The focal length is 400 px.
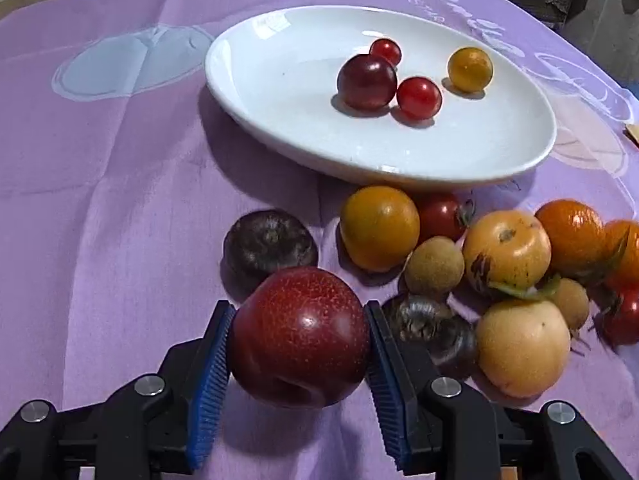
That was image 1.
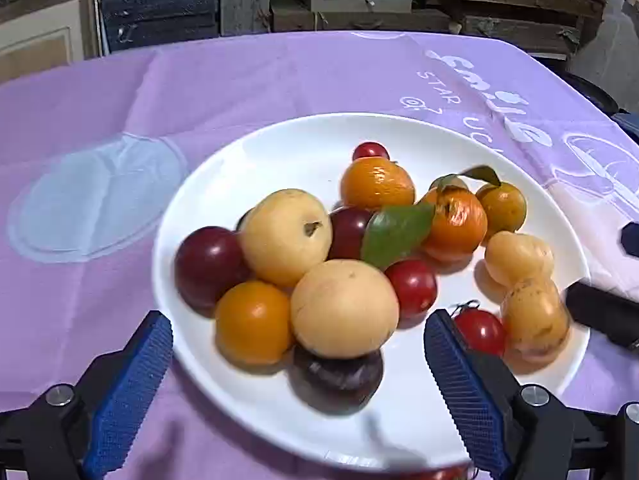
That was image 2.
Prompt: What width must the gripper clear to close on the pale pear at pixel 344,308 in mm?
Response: The real width of the pale pear at pixel 344,308 is roughly 45 mm.

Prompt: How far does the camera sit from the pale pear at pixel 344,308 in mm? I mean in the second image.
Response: The pale pear at pixel 344,308 sits 151 mm from the camera.

